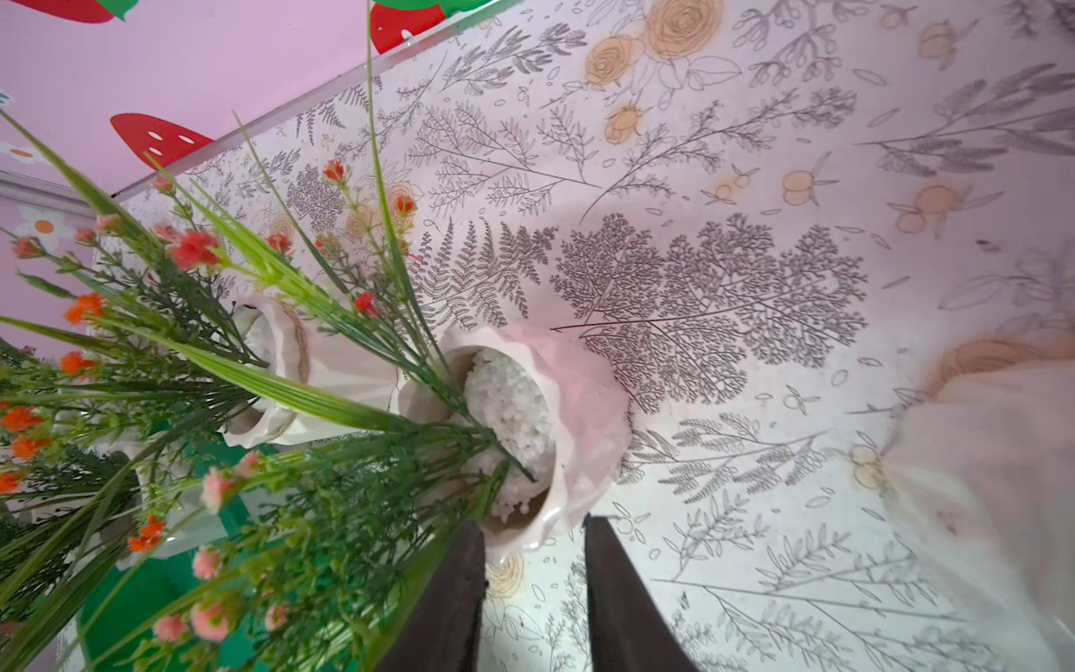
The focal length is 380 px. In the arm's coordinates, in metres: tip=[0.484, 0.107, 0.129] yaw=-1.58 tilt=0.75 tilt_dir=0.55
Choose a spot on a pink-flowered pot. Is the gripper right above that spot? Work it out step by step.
Pink-flowered pot: at (581, 419)
Going straight down, the gripper lands at: (600, 489)
Error right in the image ~ -0.003 m
Error up in the image ~ 0.026 m
Image right, in the arm's axes = (cos(yaw), sin(yaw)) = (cos(-1.58), sin(-1.58)) = (-0.009, -1.000)
Image up, in the arm's axes = (-sin(yaw), cos(yaw)) = (1.000, -0.009)
Move = error right * image right + error up * image up = -0.003 * (-0.009, -1.000) + 0.026 * (1.000, -0.009) = (0.026, 0.003) m
New position = tip + move = (0.484, 0.107) + (0.026, 0.003) = (0.510, 0.110) m
Length of the move = sqrt(0.026**2 + 0.003**2) = 0.026 m
Lined up (within 0.02 m)? 0.026 >= 0.02, so no
